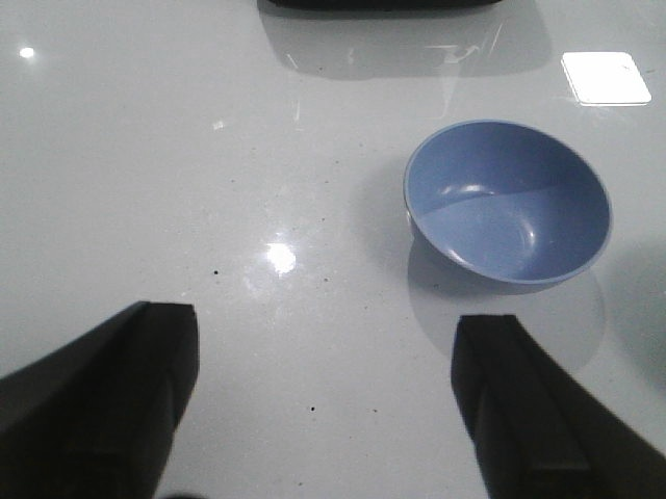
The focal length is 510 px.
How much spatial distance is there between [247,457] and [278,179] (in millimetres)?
207

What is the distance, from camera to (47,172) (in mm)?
411

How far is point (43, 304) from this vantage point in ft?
1.138

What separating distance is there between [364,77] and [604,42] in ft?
0.821

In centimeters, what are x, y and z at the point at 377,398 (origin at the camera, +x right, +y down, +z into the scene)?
(2.7, 10.7, 31.7)

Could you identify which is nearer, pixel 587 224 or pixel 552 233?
pixel 587 224

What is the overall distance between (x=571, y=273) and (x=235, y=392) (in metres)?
0.215

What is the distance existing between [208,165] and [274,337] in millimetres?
160

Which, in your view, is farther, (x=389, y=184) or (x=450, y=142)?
(x=389, y=184)

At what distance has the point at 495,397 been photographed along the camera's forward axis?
83 millimetres

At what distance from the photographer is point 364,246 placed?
0.378 meters

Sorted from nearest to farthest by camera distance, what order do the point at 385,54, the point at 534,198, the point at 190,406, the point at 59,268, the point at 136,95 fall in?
the point at 190,406
the point at 59,268
the point at 534,198
the point at 136,95
the point at 385,54

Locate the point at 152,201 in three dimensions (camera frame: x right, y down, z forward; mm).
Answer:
(-141, -20, 397)

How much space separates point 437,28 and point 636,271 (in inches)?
12.00

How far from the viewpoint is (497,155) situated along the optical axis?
0.389 metres

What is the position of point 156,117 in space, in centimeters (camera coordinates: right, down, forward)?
(-15.5, -9.5, 44.7)

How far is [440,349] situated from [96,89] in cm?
37.4

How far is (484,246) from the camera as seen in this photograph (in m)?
0.379

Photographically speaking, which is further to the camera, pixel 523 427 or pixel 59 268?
pixel 59 268

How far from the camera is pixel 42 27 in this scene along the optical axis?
1.688 ft

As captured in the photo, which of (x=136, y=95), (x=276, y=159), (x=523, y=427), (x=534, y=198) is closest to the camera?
(x=523, y=427)

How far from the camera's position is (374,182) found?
413mm

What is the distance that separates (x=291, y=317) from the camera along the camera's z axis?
13.60 inches
